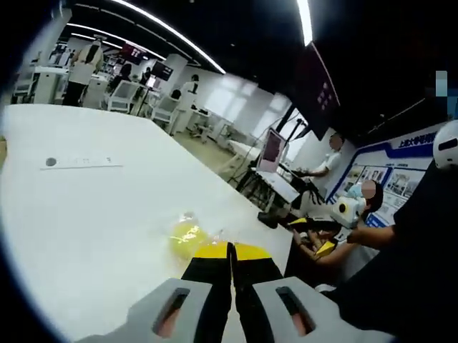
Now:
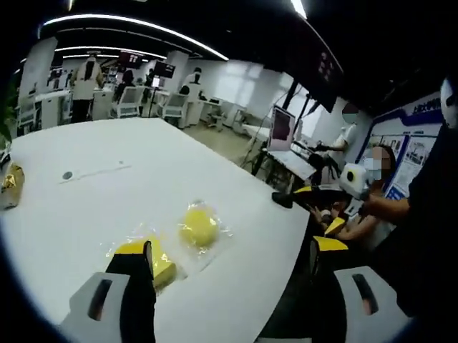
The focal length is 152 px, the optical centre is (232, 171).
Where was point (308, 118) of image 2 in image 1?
[295, 143]
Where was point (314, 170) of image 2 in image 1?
[297, 194]
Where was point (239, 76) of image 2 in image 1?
[232, 91]
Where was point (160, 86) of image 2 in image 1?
[154, 87]
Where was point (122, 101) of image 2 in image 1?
[115, 94]
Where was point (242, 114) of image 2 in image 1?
[228, 129]
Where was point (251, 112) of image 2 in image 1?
[237, 128]
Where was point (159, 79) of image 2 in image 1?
[155, 80]
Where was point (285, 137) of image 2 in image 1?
[273, 159]
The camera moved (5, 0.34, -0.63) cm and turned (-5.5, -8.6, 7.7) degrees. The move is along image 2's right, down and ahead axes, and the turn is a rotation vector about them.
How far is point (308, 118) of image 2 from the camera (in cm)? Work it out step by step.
In image 1: (295, 143)
Lens distortion: too large to triangulate
Depth ≈ 399.2 cm
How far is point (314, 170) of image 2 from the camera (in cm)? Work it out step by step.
In image 1: (297, 194)
Lens distortion: too large to triangulate
Depth ≈ 85.7 cm
